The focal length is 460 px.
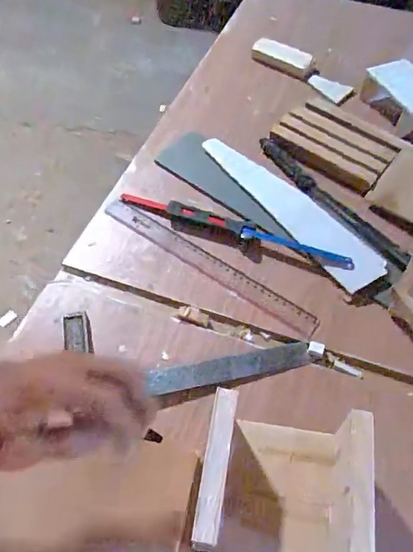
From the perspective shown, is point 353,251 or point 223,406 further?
point 353,251

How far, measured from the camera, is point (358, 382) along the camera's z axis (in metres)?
0.472

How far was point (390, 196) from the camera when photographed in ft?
1.948

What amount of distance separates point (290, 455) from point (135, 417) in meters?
0.183

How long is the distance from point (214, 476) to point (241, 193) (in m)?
0.381

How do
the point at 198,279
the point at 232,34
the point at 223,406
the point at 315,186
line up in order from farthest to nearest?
1. the point at 232,34
2. the point at 315,186
3. the point at 198,279
4. the point at 223,406

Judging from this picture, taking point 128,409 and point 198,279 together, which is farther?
point 198,279

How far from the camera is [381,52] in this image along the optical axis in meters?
0.767

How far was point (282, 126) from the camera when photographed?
672 millimetres

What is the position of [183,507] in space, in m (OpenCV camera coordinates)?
(-0.019, 0.196, 0.388)

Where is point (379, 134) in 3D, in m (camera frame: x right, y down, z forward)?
(0.251, -0.204, 0.656)

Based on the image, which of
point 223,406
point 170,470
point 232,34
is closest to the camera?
point 223,406

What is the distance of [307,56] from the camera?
77.3cm

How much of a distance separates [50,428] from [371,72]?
683 mm

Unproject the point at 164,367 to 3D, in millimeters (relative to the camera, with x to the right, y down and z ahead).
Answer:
(-43, 96, 482)

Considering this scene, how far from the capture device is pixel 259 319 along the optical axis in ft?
1.698

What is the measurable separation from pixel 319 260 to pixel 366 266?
0.182 feet

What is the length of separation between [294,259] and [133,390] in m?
0.311

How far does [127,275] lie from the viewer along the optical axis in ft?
1.815

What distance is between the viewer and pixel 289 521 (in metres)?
0.387

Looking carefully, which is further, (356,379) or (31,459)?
(356,379)

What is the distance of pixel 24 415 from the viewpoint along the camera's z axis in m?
0.295
